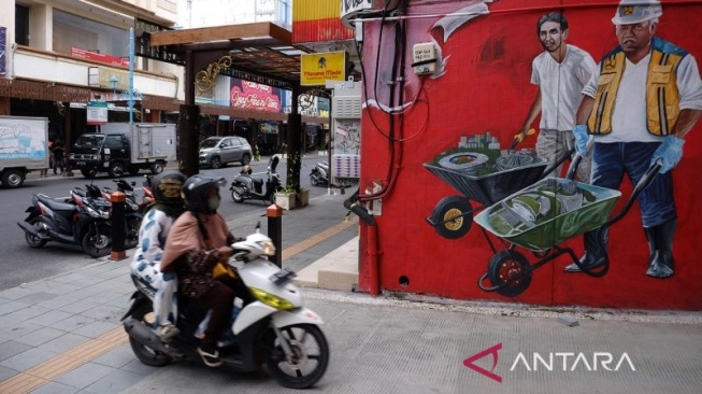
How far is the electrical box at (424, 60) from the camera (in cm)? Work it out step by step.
Edge pixels: (424, 42), (424, 75)
Actual size ~ 35.0 cm
Size in the image = 75 - 42 = 33 px
Focal length ~ 560 px
Depth = focal length * actual size / size in the image = 560 * 35.0 / 33 = 593.9 cm
